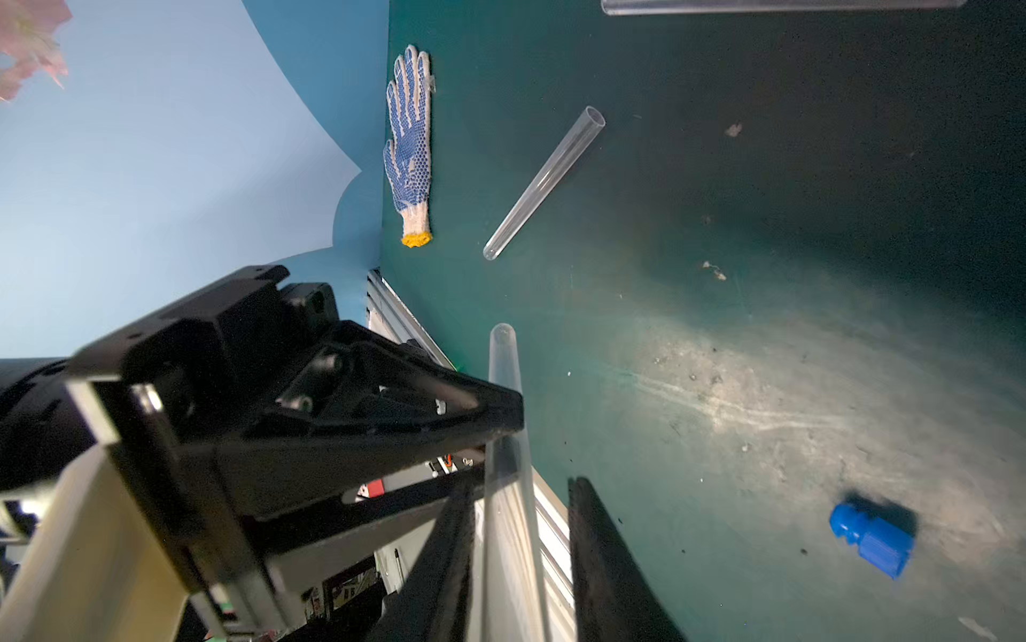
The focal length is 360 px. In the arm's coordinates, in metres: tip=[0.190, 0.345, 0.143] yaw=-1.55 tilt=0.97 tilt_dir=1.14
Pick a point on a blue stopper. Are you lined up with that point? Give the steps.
Blue stopper: pixel (885, 544)
Spot straight below the gripper: (732, 397)
Offset right in the image ≈ 0.055 m
Offset up in the image ≈ -0.032 m
Image right, in the arm's axes = (cos(yaw), sin(yaw)) = (cos(-1.55), sin(-1.55)) = (0.021, -1.000)
Image up, in the arm's axes = (-sin(yaw), cos(yaw)) = (1.000, 0.021)
Move = offset right · image right + offset up · image up = 0.055 · (0.021, -1.000) + (-0.032) · (1.000, 0.021) = (-0.031, -0.056) m
Goal = tip + move = (0.190, 0.345) + (-0.031, -0.056) = (0.159, 0.289) m
Distance to move = √((-0.031)² + (-0.056)²) = 0.064 m
Lined up (within 0.02 m)? 0.064 ≥ 0.02, so no
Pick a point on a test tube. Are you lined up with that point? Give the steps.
Test tube: pixel (589, 123)
Spot straight below the gripper: (732, 397)
Offset right in the image ≈ -0.089 m
Offset up in the image ≈ 0.142 m
Image right, in the arm's axes = (cos(yaw), sin(yaw)) = (cos(-1.55), sin(-1.55)) = (0.021, -1.000)
Image up, in the arm's axes = (-sin(yaw), cos(yaw)) = (1.000, 0.021)
Move = offset right · image right + offset up · image up = -0.089 · (0.021, -1.000) + 0.142 · (1.000, 0.021) = (0.140, 0.092) m
Goal = tip + move = (0.190, 0.345) + (0.140, 0.092) = (0.330, 0.437) m
Distance to move = √(0.140² + 0.092²) = 0.168 m
Lined up (within 0.02 m)? 0.168 ≥ 0.02, so no
